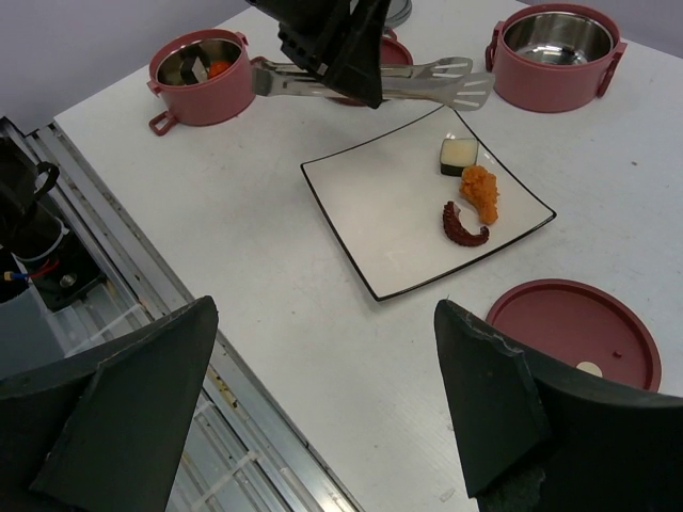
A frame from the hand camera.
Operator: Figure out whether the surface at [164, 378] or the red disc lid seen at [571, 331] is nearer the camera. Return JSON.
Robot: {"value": "surface at [164, 378]"}
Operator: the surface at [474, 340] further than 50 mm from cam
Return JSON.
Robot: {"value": true}
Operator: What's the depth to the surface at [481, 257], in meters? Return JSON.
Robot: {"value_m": 0.433}
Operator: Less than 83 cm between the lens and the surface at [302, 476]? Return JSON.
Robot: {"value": true}
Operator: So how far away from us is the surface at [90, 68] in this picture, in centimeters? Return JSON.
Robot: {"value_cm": 72.3}
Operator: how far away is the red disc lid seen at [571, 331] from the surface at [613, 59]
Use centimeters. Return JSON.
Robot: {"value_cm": 35.4}
